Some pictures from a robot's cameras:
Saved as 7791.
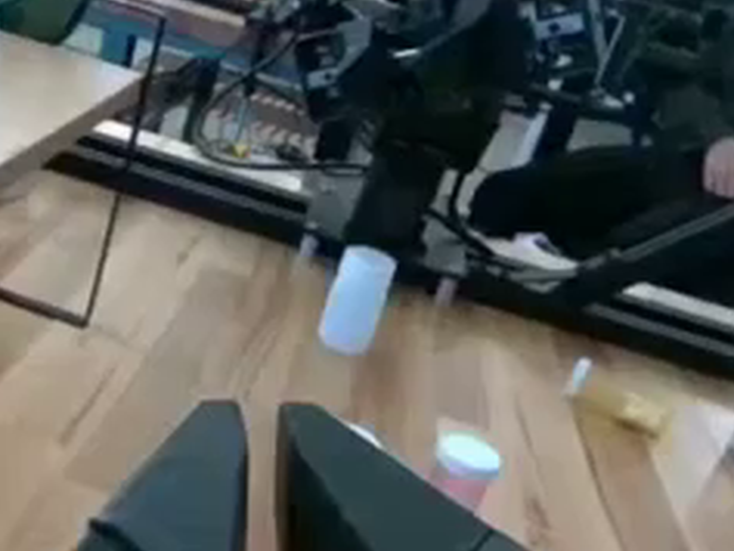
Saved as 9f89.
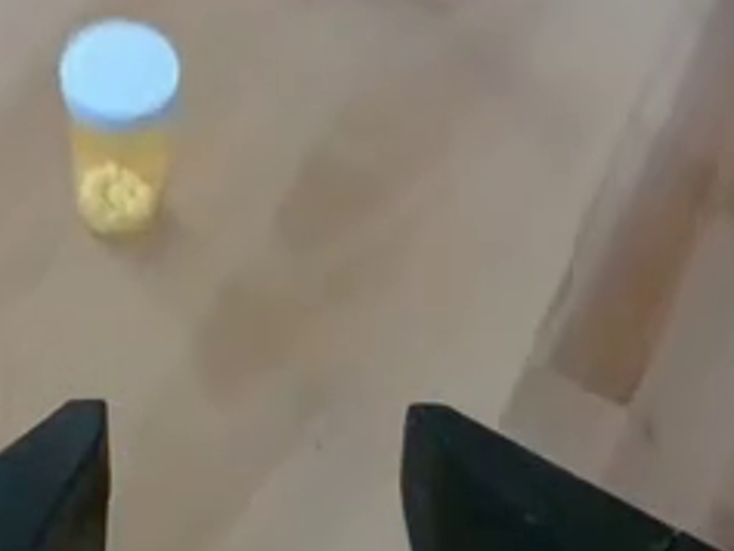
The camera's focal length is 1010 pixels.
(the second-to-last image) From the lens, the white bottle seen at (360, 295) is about 61.2 cm away.
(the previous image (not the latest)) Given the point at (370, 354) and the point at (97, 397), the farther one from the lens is the point at (370, 354).
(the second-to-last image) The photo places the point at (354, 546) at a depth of 7.7 cm.
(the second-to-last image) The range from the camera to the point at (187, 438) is 9.2 cm.
